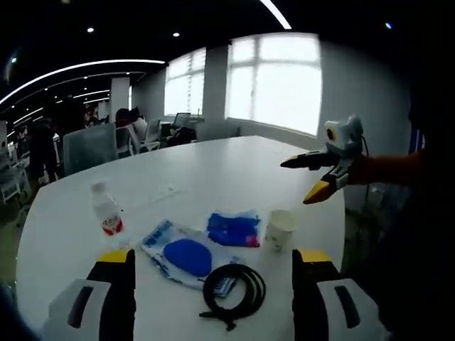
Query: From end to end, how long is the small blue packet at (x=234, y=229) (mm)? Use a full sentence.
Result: The estimate for the length of the small blue packet at (x=234, y=229) is 128 mm.
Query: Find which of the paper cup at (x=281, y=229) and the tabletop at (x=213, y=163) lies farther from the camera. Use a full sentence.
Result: Looking at the paper cup at (x=281, y=229) and the tabletop at (x=213, y=163), the one further back is the tabletop.
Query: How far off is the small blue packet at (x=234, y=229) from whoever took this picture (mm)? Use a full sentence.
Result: The camera is separated from the small blue packet at (x=234, y=229) by 360 mm.
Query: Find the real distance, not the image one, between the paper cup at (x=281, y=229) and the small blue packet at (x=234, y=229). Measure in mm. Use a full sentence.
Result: The paper cup at (x=281, y=229) and the small blue packet at (x=234, y=229) sit about 121 mm from each other.
